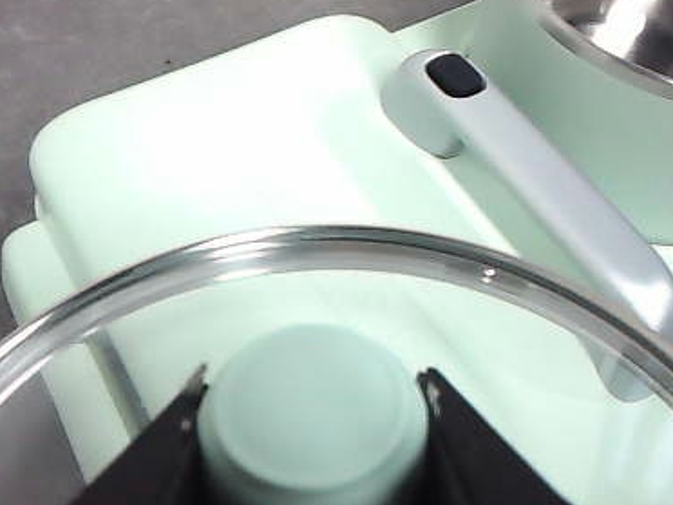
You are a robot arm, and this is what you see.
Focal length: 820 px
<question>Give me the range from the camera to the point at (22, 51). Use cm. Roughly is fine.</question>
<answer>Roughly 45 cm</answer>
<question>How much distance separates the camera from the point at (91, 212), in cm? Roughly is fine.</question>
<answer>Roughly 30 cm</answer>
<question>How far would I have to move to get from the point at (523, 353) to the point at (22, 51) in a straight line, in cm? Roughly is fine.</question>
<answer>Roughly 37 cm</answer>
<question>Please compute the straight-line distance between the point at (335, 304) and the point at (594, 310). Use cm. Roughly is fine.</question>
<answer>Roughly 6 cm</answer>
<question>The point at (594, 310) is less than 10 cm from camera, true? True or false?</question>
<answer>False</answer>
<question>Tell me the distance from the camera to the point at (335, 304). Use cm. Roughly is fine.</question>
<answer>Roughly 20 cm</answer>
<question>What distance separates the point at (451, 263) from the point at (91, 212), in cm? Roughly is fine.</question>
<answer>Roughly 16 cm</answer>
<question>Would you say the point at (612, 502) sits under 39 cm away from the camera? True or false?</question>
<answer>True</answer>
